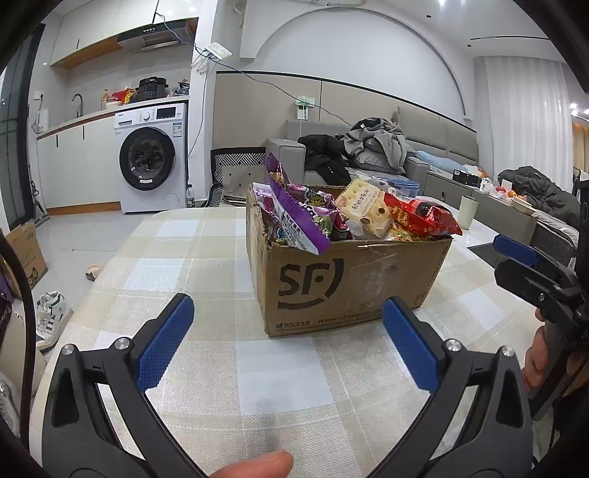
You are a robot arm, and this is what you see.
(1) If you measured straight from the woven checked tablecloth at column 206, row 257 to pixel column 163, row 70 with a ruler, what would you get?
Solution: 3.05 m
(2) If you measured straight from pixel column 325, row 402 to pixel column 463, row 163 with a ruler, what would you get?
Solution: 4.37 m
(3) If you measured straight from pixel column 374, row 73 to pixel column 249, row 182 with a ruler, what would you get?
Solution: 2.36 m
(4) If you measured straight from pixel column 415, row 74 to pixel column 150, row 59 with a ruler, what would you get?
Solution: 3.82 m
